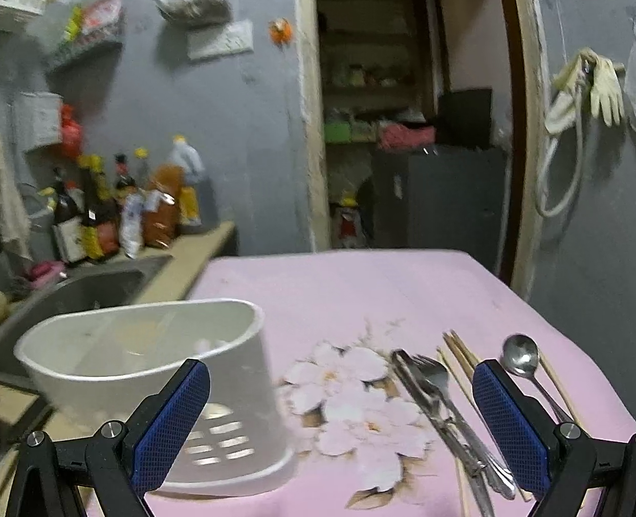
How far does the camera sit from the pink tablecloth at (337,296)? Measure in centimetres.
~41.3 cm
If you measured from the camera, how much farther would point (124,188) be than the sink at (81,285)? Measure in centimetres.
~13.0 cm
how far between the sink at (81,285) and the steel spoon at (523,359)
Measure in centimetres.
~83.8 cm
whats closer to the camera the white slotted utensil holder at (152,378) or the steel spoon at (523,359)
the white slotted utensil holder
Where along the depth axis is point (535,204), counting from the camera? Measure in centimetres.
~78.2 cm
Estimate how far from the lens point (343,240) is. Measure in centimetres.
~182.4 cm
